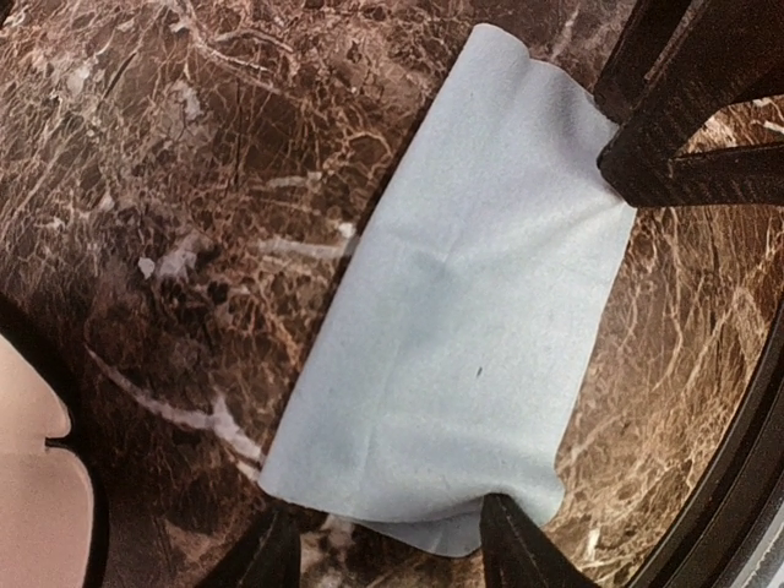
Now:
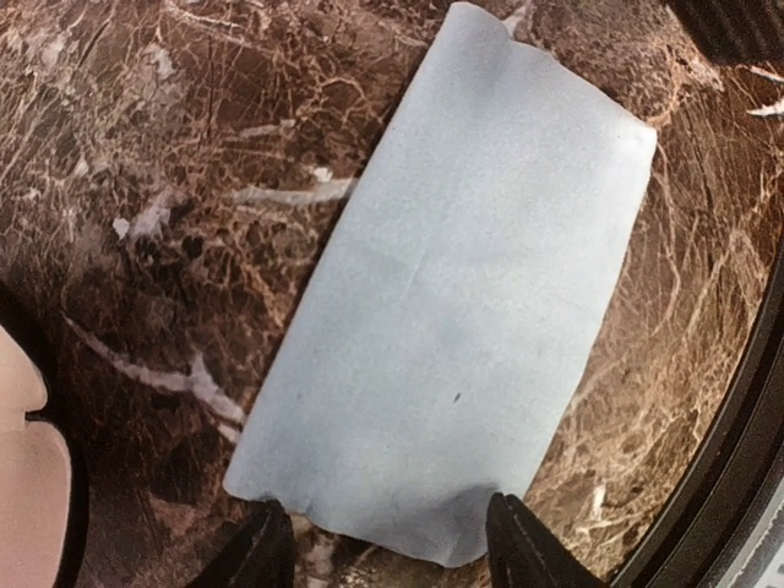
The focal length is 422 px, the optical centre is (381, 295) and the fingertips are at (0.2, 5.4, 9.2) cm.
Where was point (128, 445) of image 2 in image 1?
[147, 475]
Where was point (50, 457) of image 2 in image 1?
[71, 483]
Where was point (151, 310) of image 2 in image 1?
[175, 350]
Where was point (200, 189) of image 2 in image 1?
[226, 236]
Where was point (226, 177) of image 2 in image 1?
[252, 226]
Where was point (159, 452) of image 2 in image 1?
[178, 484]
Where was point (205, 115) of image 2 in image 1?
[232, 161]
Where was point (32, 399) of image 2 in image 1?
[54, 427]
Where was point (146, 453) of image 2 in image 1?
[164, 484]
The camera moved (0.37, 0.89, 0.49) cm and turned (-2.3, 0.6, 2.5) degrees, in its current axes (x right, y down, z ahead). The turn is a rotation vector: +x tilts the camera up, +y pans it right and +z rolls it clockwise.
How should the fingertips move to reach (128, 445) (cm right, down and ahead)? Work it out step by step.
Match in image 1: (147, 475)
Lens distortion: too large to triangulate
Estimated depth ≈ 9.5 cm
Right of the camera ≈ -6.8 cm
Down from the camera ≈ 4.0 cm
Offset = (right, down, depth) - fingertips = (-6.8, 4.0, 9.5) - (0.2, 5.4, 9.2) = (-7.0, -1.4, 0.3) cm
Would closing now pinch that exact spot? no
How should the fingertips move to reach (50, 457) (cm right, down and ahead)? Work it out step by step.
Match in image 1: (71, 483)
Lens distortion: too large to triangulate
Estimated depth ≈ 7.9 cm
Right of the camera ≈ -8.4 cm
Down from the camera ≈ 4.1 cm
Offset = (right, down, depth) - fingertips = (-8.4, 4.1, 7.9) - (0.2, 5.4, 9.2) = (-8.6, -1.3, -1.3) cm
Would closing now pinch that exact spot? no
